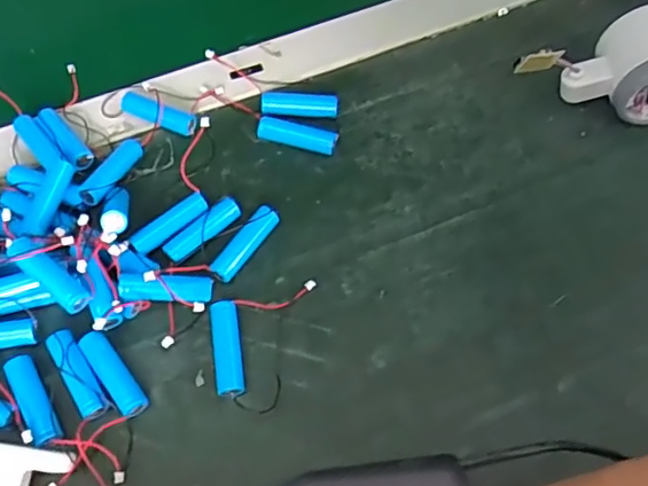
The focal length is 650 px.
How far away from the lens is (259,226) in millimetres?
383

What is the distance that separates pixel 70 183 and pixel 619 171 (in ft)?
1.122

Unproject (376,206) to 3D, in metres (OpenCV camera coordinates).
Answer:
(0.033, -0.022, 0.400)

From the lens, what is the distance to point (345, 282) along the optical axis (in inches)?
14.82

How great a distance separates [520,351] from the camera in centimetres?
36.0

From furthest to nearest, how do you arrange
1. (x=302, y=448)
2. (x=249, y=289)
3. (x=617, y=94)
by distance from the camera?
(x=617, y=94)
(x=249, y=289)
(x=302, y=448)

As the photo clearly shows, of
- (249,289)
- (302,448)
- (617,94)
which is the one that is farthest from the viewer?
(617,94)

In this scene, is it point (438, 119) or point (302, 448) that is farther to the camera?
point (438, 119)

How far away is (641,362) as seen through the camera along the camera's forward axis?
1.159 ft

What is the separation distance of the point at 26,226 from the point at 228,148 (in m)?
0.132

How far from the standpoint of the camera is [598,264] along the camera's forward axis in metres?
0.380

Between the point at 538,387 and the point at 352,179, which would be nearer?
the point at 538,387

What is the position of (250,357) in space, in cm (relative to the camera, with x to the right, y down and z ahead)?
(-4.1, 6.3, 35.7)

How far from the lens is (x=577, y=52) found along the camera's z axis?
437 mm

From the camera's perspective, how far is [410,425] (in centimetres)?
34.1

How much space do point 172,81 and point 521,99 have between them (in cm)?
23.6

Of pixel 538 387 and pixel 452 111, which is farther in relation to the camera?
pixel 452 111

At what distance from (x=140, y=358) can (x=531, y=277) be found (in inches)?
8.98

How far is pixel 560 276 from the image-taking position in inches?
14.84

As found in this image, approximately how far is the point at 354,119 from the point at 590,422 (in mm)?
232

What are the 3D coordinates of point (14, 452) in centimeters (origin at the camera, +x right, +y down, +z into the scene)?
(-15.4, 10.4, 31.8)

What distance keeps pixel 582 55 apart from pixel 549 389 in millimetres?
227

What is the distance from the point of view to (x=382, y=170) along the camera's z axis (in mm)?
413
